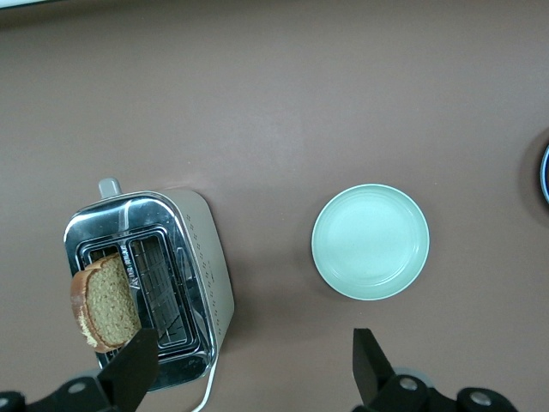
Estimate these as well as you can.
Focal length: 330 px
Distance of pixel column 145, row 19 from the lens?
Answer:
55.4 centimeters, roughly.
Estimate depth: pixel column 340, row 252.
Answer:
Close to 57.6 centimeters.
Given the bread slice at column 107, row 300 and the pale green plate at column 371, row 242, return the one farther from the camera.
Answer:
The pale green plate is further away.
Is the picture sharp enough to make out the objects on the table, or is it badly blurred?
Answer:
The picture is sharp enough to make out the objects clearly.
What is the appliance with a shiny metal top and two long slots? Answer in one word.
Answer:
Toaster
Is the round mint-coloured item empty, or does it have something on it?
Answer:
Empty
